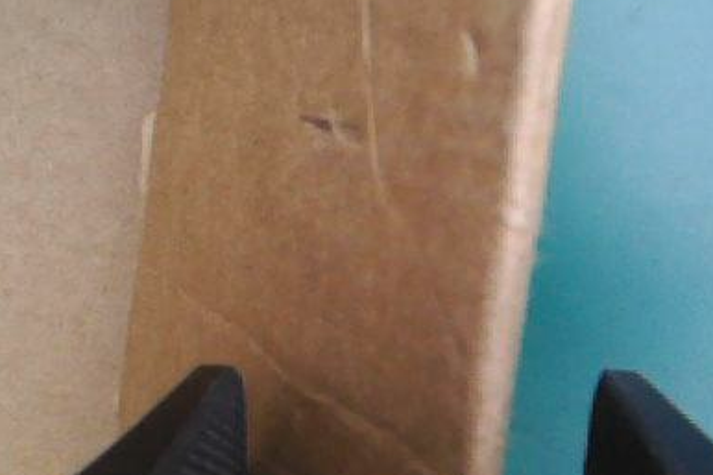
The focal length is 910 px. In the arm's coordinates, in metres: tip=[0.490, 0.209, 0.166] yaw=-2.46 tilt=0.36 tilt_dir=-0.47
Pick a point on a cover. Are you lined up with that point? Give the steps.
Cover: pixel (344, 200)
Going straight down, the gripper lands at: (416, 433)
Error right in the picture ≈ -0.008 m
Error up in the picture ≈ 0.031 m
Picture right, in the arm's axes = (cos(yaw), sin(yaw)) = (cos(-2.46), sin(-2.46)) = (-0.777, -0.630)
Picture up, in the arm's axes = (-sin(yaw), cos(yaw)) = (0.630, -0.777)
Move = error right * picture right + error up * picture up = -0.008 * (-0.777, -0.630) + 0.031 * (0.630, -0.777) = (0.026, -0.019) m
Goal = tip + move = (0.490, 0.209) + (0.026, -0.019) = (0.516, 0.190) m
Length of the move = sqrt(0.026^2 + (-0.019)^2) = 0.032 m
Lined up (within 0.02 m)? 0.032 >= 0.02, so no
